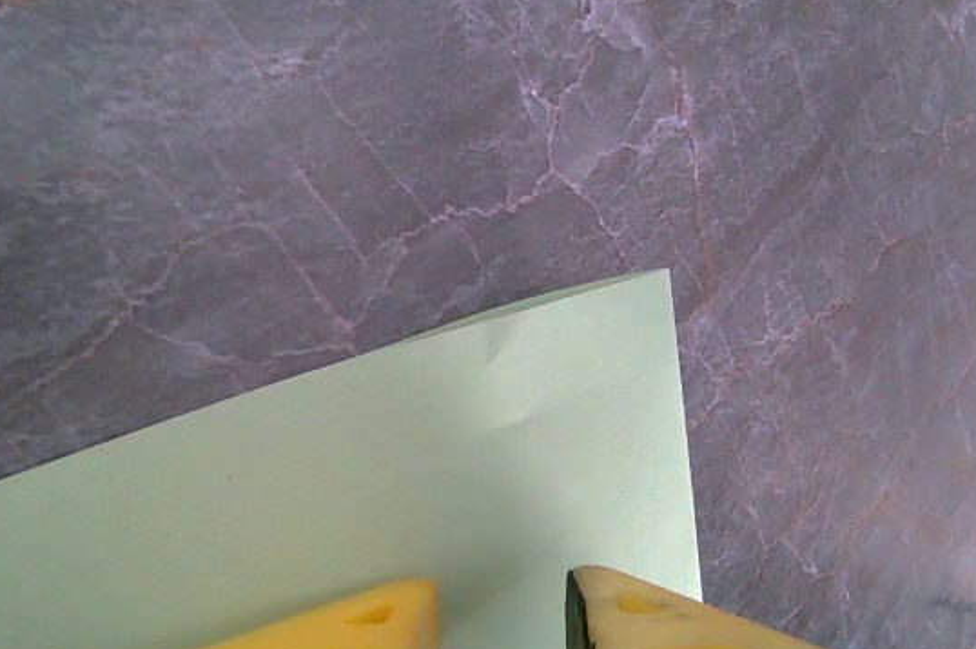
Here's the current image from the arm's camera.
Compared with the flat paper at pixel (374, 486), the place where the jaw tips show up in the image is lower.
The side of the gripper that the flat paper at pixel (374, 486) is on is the left.
